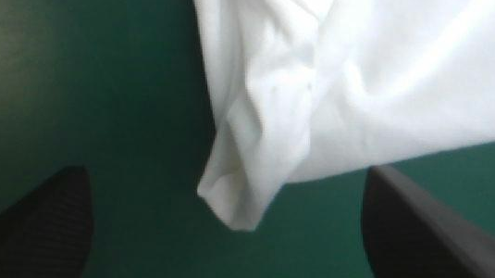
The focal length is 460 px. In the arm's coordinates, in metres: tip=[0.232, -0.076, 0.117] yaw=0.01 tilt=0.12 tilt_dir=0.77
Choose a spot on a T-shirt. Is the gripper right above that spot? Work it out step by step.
T-shirt: at (240, 198)
Going straight down, the gripper lands at: (224, 159)
Error right in the image ≈ 0.003 m
Error up in the image ≈ -0.009 m
Image right, in the arm's axes = (cos(yaw), sin(yaw)) = (cos(0.01), sin(0.01)) = (1.000, 0.010)
Image up, in the arm's axes = (-sin(yaw), cos(yaw)) = (-0.010, 1.000)
Move = error right × image right + error up × image up = 0.003 × (1.000, 0.010) + (-0.009) × (-0.010, 1.000) = (0.003, -0.009) m
Target = tip + move = (0.232, -0.076) + (0.003, -0.009) = (0.235, -0.085) m
Length of the move = √(0.003² + (-0.009)²) = 0.009 m
Lined up (within 0.02 m)? 0.009 < 0.02, so yes
